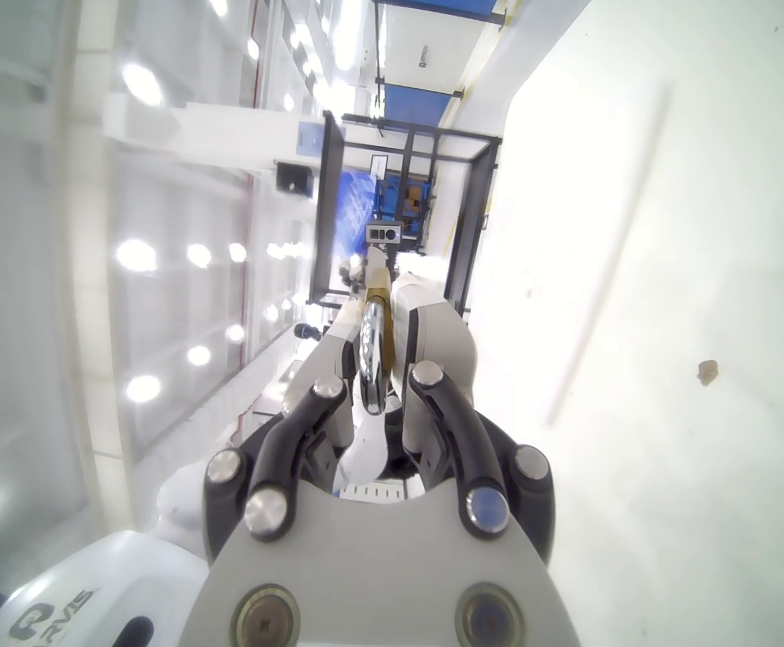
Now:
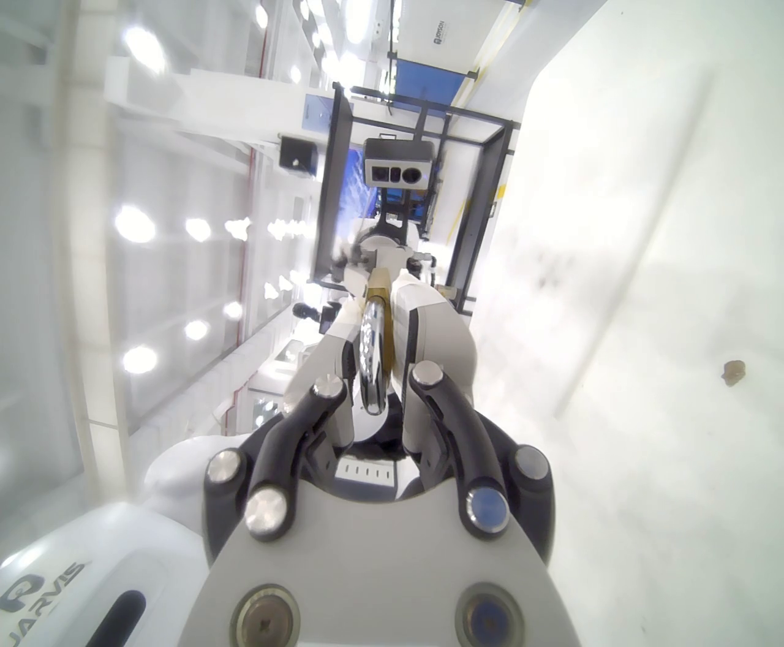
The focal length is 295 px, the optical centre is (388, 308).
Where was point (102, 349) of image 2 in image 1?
[105, 379]
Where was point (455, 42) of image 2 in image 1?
[439, 64]
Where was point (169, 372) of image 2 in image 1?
[173, 399]
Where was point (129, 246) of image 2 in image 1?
[131, 275]
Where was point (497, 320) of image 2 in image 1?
[491, 331]
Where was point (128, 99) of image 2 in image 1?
[126, 133]
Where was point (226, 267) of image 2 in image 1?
[227, 291]
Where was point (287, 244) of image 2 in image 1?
[286, 266]
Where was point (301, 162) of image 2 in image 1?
[297, 185]
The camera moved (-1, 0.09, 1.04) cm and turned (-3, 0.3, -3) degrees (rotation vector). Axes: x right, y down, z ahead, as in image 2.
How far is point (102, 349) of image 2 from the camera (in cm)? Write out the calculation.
Match in image 1: (105, 379)
Lens distortion: too large to triangulate
Depth: about 257.2 cm
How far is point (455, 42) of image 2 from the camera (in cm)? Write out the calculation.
Match in image 1: (439, 64)
Lens distortion: too large to triangulate
Depth: about 303.3 cm
